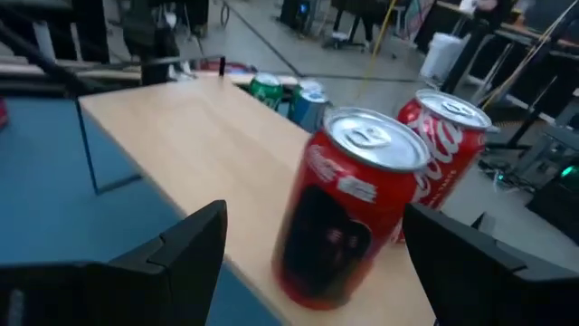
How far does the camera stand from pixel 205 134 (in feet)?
1.072

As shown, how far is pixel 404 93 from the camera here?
365.3 centimetres

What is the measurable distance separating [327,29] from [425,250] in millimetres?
5527

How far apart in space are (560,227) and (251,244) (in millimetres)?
2739

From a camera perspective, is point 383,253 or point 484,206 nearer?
point 383,253

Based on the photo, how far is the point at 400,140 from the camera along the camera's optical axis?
0.151m

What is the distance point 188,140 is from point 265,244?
5.87 inches

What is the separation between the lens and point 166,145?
296mm

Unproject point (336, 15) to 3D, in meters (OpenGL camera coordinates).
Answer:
(0.781, 2.619, -5.111)

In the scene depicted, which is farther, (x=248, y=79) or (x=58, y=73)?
(x=248, y=79)

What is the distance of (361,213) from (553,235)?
259.8cm

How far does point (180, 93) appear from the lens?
0.383m

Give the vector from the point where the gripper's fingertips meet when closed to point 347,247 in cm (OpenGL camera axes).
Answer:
(1.9, -2.5, -4.4)

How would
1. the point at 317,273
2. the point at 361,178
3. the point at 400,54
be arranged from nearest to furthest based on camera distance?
1. the point at 361,178
2. the point at 317,273
3. the point at 400,54

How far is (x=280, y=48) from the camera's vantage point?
392.9cm

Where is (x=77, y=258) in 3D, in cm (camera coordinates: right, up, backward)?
(-24.5, -10.7, -33.0)

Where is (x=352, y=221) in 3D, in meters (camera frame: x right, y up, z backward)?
(0.029, -0.027, -0.142)

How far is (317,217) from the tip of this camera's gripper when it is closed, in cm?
4.3

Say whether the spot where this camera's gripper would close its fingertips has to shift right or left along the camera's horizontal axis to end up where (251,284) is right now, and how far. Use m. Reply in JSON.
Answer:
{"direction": "left", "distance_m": 0.039}

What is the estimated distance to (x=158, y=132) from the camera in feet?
1.016

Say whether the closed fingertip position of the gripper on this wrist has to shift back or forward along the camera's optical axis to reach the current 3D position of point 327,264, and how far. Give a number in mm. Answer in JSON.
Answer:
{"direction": "forward", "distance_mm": 55}

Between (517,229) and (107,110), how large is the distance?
7.976 ft

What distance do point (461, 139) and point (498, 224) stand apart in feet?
7.280

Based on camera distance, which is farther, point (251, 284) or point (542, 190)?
point (542, 190)

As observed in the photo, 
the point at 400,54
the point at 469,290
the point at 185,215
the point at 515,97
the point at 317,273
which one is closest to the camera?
the point at 469,290

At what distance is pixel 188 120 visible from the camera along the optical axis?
339 mm

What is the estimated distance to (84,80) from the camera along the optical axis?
58.2 centimetres
